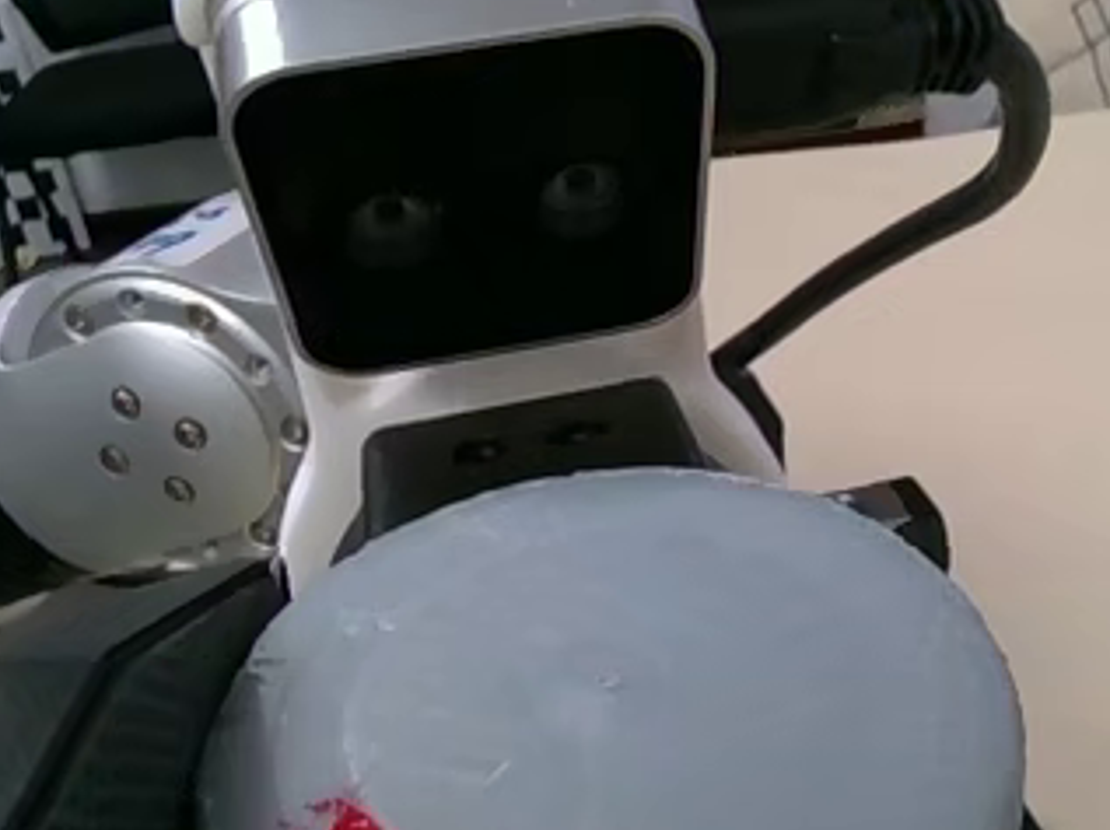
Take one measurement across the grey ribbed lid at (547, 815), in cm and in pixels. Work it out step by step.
Real size: about 4.5 cm
Edges: (204, 815), (1020, 815)
Apparent size = 1020 - 204 = 816 px
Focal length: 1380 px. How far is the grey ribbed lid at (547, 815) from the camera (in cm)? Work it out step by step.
Depth = focal length * real size / apparent size = 1380 * 4.5 / 816 = 7.6 cm
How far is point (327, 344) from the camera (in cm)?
13.5
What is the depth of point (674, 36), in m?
0.114
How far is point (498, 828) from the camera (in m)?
0.073
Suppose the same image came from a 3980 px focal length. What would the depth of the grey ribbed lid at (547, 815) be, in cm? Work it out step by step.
Depth = focal length * real size / apparent size = 3980 * 4.5 / 816 = 21.9 cm
